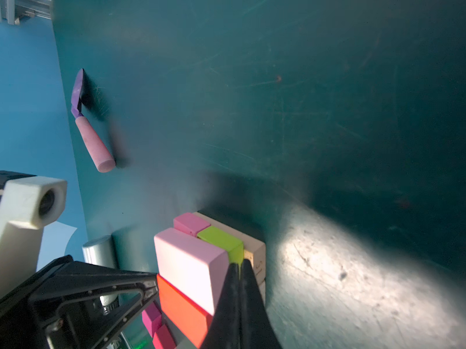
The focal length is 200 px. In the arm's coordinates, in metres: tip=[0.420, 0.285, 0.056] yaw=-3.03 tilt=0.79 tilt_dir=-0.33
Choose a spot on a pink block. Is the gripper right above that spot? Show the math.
Pink block: pixel (190, 224)
Where the gripper would land: (276, 237)
Error right in the image: about -0.055 m
Error up in the image: about -0.001 m
Image right, in the arm's axes = (cos(yaw), sin(yaw)) = (cos(-3.03), sin(-3.03)) = (-0.994, -0.111)
Image up, in the arm's axes = (-sin(yaw), cos(yaw)) = (0.111, -0.994)
Move = error right * image right + error up * image up = -0.055 * (-0.994, -0.111) + (-0.001) * (0.111, -0.994) = (0.055, 0.007) m
Goal = tip + move = (0.420, 0.285) + (0.055, 0.007) = (0.475, 0.292) m
Distance to move = sqrt(0.055^2 + 0.007^2) = 0.055 m
Lined up (within 0.02 m)? 0.055 >= 0.02, so no
